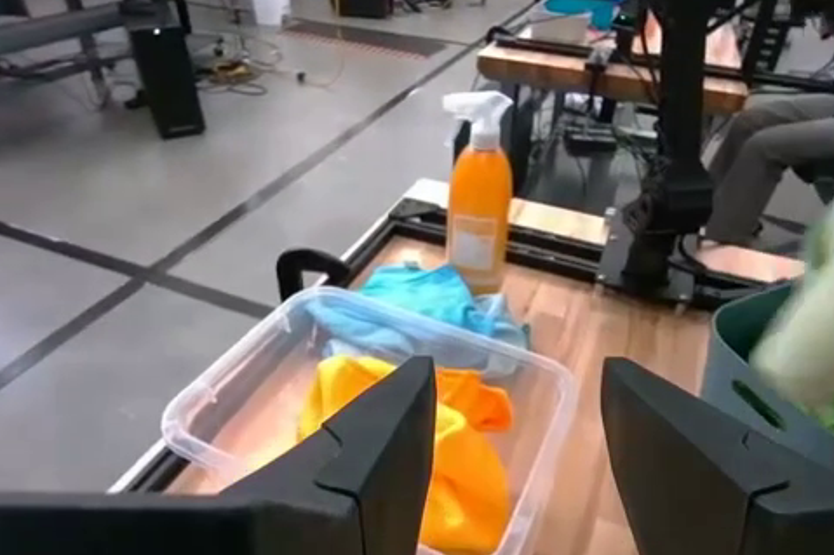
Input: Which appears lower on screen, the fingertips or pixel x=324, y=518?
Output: pixel x=324, y=518
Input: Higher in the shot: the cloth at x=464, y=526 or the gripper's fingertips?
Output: the gripper's fingertips
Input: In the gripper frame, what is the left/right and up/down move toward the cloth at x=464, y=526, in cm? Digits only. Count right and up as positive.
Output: (-1.8, -23.0)
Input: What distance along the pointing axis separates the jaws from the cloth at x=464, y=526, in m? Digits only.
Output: 0.211
